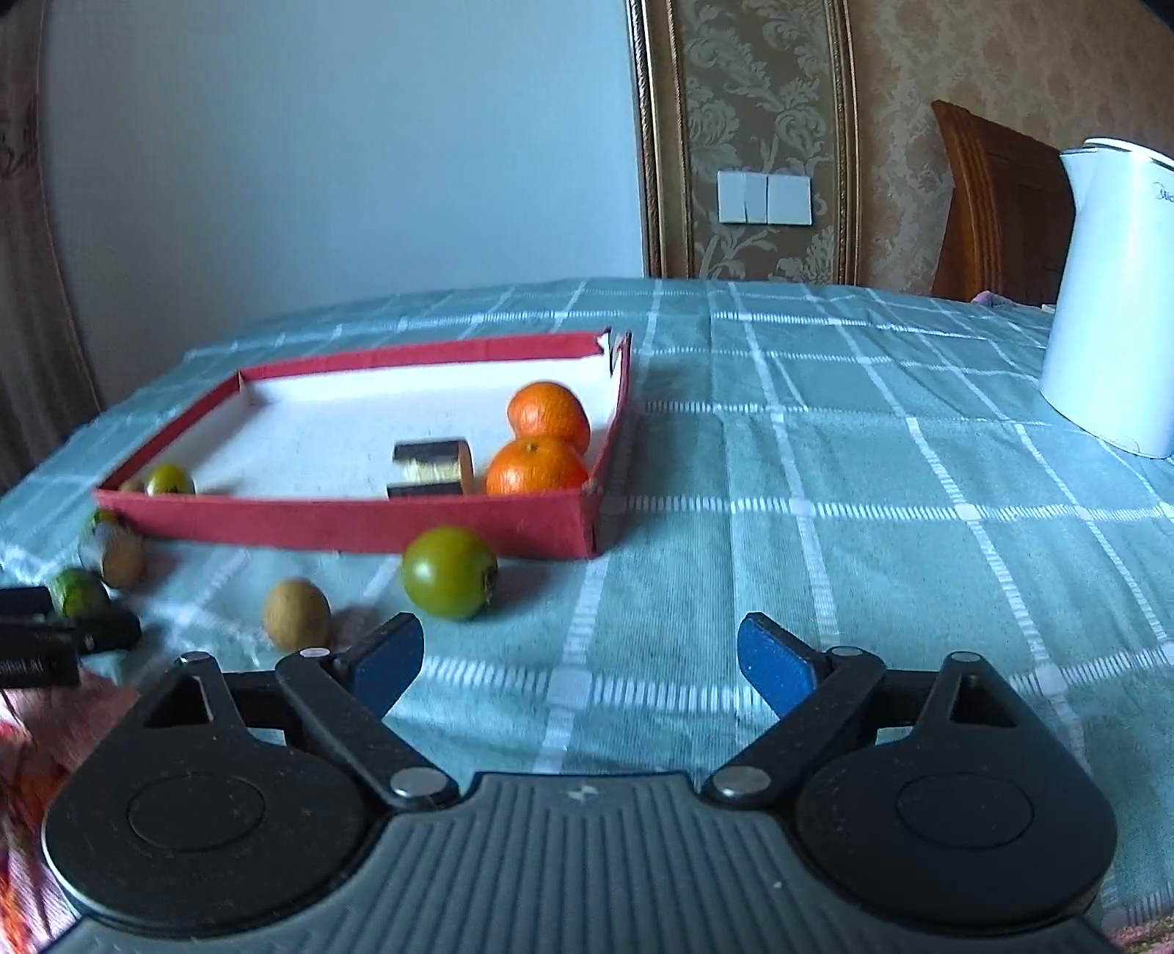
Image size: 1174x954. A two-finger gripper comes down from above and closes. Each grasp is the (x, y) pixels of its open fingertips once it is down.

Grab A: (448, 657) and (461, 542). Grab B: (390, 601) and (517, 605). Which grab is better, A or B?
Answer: B

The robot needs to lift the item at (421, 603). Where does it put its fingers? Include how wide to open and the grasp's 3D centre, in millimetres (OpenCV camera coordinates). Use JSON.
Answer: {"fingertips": [[387, 580], [532, 607]], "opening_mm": 62, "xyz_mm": [-47, 39, 199]}

